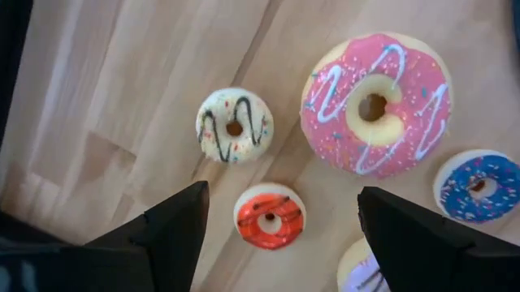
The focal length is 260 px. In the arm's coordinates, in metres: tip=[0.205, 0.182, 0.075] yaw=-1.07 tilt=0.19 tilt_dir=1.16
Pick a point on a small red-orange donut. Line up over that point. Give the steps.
Small red-orange donut: at (270, 213)
Spot straight below the gripper: (290, 155)
Offset right in the picture: about -0.013 m
Offset up in the picture: about -0.041 m
Picture right, in the arm's axes = (cos(yaw), sin(yaw)) = (cos(-1.07), sin(-1.07)) = (0.480, -0.877)
Picture up, in the arm's axes = (-sin(yaw), cos(yaw)) = (0.877, 0.480)
Move = offset right * picture right + offset up * picture up = -0.013 * (0.480, -0.877) + (-0.041) * (0.877, 0.480) = (-0.042, -0.008) m
New position = tip + move = (0.205, 0.182) + (-0.042, -0.008) = (0.163, 0.174) m
Distance to move = sqrt((-0.042)^2 + (-0.008)^2) = 0.043 m
Lined up to begin with (within 0.02 m)? 0.043 >= 0.02, so no
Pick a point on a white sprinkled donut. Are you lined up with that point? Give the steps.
White sprinkled donut: at (233, 125)
Spot straight below the gripper: (290, 155)
Offset right in the picture: about -0.036 m
Offset up in the picture: about 0.022 m
Picture right, in the arm's axes = (cos(yaw), sin(yaw)) = (cos(-1.07), sin(-1.07)) = (0.480, -0.877)
Picture up, in the arm's axes = (-sin(yaw), cos(yaw)) = (0.877, 0.480)
Move = offset right * picture right + offset up * picture up = -0.036 * (0.480, -0.877) + 0.022 * (0.877, 0.480) = (0.002, 0.042) m
New position = tip + move = (0.205, 0.182) + (0.002, 0.042) = (0.207, 0.224) m
Distance to move = sqrt(0.002^2 + 0.042^2) = 0.042 m
Lined up (within 0.02 m)? 0.042 >= 0.02, so no
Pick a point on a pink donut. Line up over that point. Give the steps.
Pink donut: at (385, 65)
Spot straight below the gripper: (290, 155)
Offset right in the picture: about 0.048 m
Offset up in the picture: about 0.056 m
Picture right, in the arm's axes = (cos(yaw), sin(yaw)) = (cos(-1.07), sin(-1.07)) = (0.480, -0.877)
Picture up, in the arm's axes = (-sin(yaw), cos(yaw)) = (0.877, 0.480)
Move = offset right * picture right + offset up * picture up = 0.048 * (0.480, -0.877) + 0.056 * (0.877, 0.480) = (0.072, -0.015) m
New position = tip + move = (0.205, 0.182) + (0.072, -0.015) = (0.277, 0.167) m
Distance to move = sqrt(0.072^2 + (-0.015)^2) = 0.074 m
Lined up to begin with (within 0.02 m)? 0.074 >= 0.02, so no
